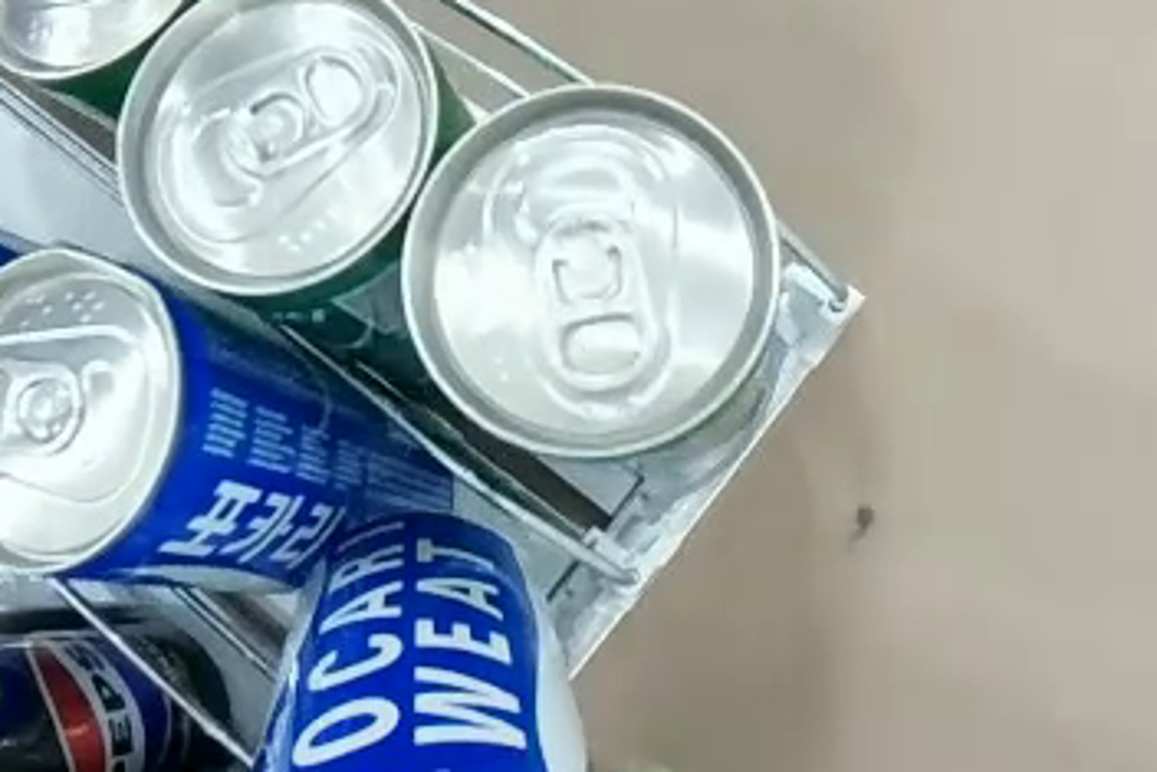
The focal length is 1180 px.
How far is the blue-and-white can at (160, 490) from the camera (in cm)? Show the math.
Actual size ≈ 4.5 cm
Edges: (117, 577), (241, 330)
Apparent size = √((241 − 117)² + (577 − 330)²) = 276 px
Depth = focal length × actual size ÷ apparent size = 1180 × 4.5 ÷ 276 = 19.2 cm
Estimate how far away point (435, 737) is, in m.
0.130
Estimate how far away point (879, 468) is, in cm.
28.1
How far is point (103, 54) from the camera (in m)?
0.183
